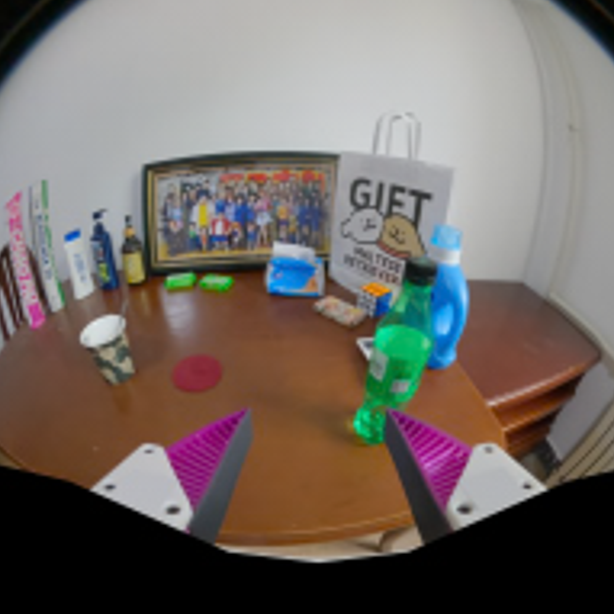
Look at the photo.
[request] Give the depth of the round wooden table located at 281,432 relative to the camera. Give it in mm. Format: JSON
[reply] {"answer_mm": 356}
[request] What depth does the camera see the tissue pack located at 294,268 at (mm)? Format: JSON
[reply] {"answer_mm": 689}
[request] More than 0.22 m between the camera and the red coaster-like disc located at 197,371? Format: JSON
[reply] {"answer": true}
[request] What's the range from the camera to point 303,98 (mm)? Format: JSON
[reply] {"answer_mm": 679}
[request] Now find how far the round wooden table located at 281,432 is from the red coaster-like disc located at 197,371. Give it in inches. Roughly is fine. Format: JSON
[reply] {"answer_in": 7}
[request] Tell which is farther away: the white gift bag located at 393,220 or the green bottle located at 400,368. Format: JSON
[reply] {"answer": "white gift bag"}
